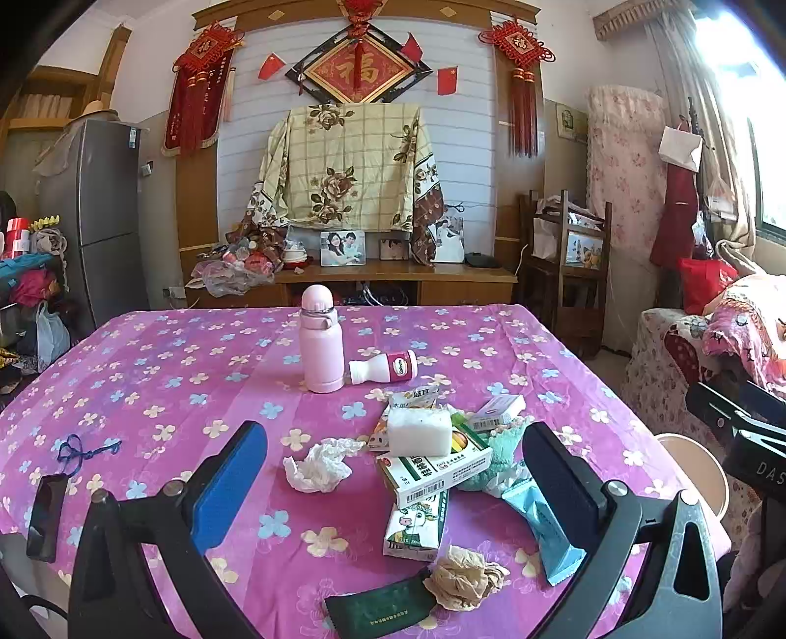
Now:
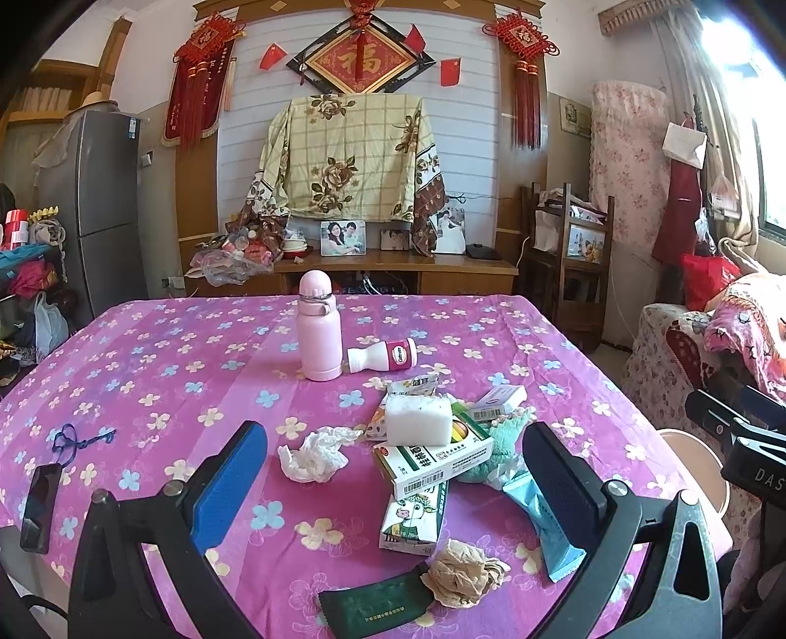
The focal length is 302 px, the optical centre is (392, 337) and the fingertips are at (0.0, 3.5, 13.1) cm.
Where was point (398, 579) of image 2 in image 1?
[402, 584]
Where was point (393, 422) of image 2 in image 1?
[395, 434]
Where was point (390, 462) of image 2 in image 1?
[393, 472]
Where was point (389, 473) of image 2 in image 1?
[391, 482]
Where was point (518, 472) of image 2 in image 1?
[516, 480]
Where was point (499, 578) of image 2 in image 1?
[499, 582]
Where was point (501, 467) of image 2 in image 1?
[500, 476]
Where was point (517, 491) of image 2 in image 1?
[516, 499]
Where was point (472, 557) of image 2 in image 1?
[472, 562]
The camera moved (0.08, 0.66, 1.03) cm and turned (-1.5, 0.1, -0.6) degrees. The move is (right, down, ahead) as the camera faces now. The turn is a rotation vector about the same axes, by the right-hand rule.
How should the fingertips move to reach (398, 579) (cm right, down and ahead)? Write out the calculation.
Match in image 1: (402, 584)
Lens distortion: too large to triangulate
Depth ~ 18.9 cm
Right of the camera ~ 0.5 cm
Down from the camera ~ 19.8 cm
Offset = (right, down, depth) - fingertips = (0.5, 19.8, 18.9) - (0.0, 3.5, 13.1) = (0.5, 16.3, 5.8) cm
Is that point where the fingertips would close? no
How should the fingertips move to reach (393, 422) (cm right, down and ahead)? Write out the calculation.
Match in image 1: (395, 434)
Lens distortion: small
Corrected for the turn = (395, 434) rotated by (1.5, -0.1, 0.6) degrees = (393, 425)
Shift in y = 425 - 422 = 3 px, too small to triangulate
Depth ~ 25.2 cm
Right of the camera = (x - centre x) * depth / focal length = (393 - 392) * 25.2 / 302 = 0.1 cm
Down from the camera = (y - centre y) * depth / focal length = (422 - 337) * 25.2 / 302 = 7.1 cm
Offset = (right, down, depth) - fingertips = (0.1, 7.1, 25.2) - (0.0, 3.5, 13.1) = (0.1, 3.6, 12.1) cm
Is that point where the fingertips would close? no
